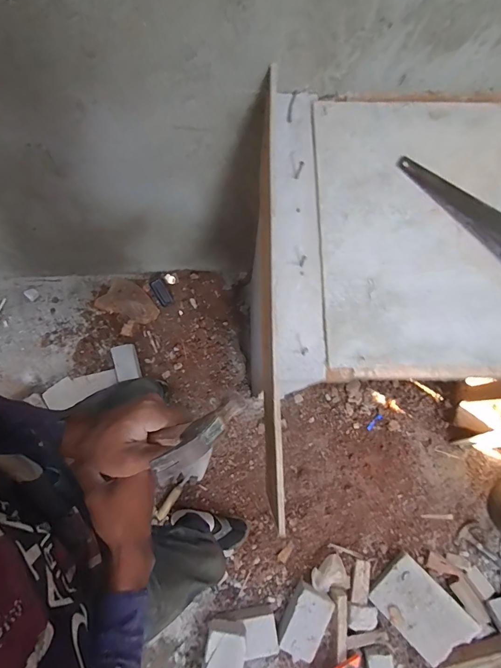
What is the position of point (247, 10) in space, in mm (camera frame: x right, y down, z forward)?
(-5, -419, 499)

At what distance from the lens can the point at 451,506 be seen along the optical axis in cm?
130.0

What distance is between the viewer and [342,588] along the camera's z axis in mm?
1185

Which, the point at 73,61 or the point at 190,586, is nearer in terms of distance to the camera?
the point at 73,61

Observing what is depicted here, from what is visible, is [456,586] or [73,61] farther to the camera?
[456,586]

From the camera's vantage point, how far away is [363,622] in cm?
116.2

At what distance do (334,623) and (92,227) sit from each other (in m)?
1.456

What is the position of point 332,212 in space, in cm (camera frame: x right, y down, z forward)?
(12.4, -18.4, 57.4)

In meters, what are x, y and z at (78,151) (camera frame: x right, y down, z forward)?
(-0.345, -0.364, 0.749)

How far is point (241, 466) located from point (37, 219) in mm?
1000

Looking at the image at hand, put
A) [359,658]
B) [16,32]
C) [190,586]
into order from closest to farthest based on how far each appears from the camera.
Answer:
[16,32]
[190,586]
[359,658]

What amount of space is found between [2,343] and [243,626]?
128.5 cm

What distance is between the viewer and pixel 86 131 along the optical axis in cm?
70.5

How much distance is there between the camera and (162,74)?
585 millimetres

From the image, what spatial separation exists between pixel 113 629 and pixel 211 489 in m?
0.975

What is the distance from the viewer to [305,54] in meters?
0.564

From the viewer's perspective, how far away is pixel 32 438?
366 mm

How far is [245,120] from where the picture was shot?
0.673 metres

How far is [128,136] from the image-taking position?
716mm

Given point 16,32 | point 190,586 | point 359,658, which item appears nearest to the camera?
point 16,32

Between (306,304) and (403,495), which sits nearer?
(306,304)

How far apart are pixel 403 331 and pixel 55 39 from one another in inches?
25.50

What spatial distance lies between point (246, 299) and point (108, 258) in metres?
0.524
